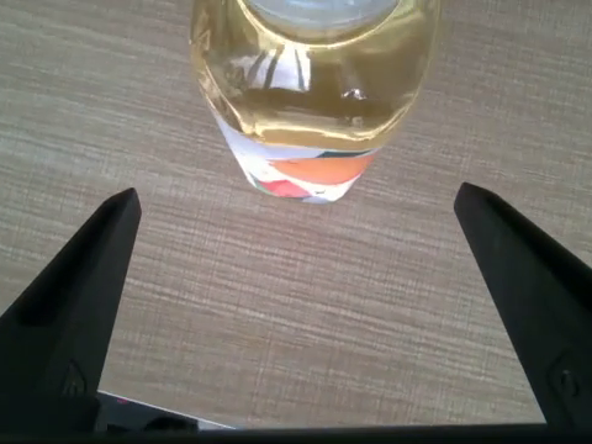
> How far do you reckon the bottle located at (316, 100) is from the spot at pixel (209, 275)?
16.0 cm
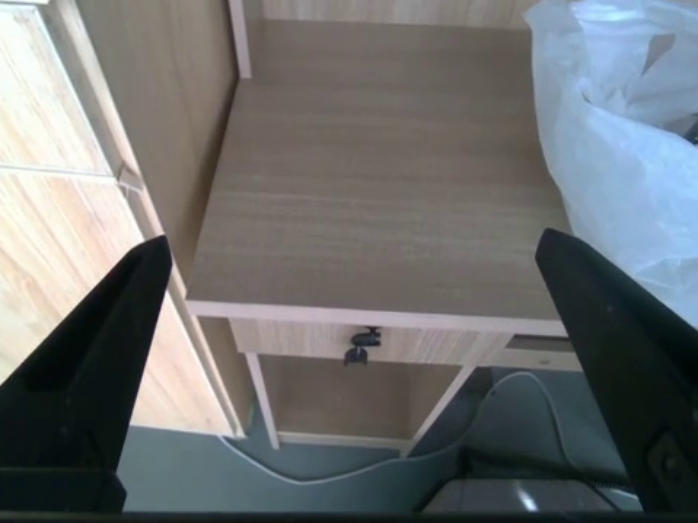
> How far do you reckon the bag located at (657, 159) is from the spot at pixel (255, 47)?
48.0 cm
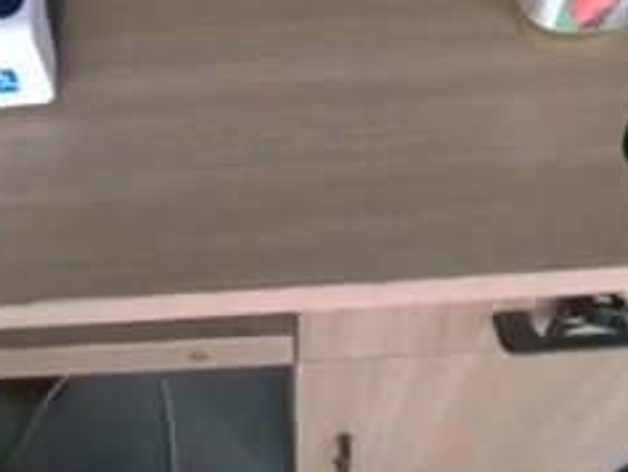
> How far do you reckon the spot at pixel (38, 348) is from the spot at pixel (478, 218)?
26.7 cm
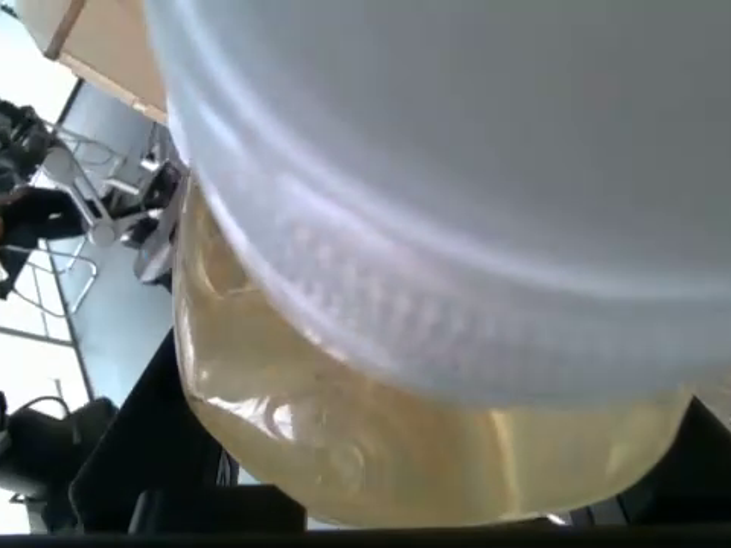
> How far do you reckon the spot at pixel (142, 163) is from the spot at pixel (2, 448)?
253.7 cm
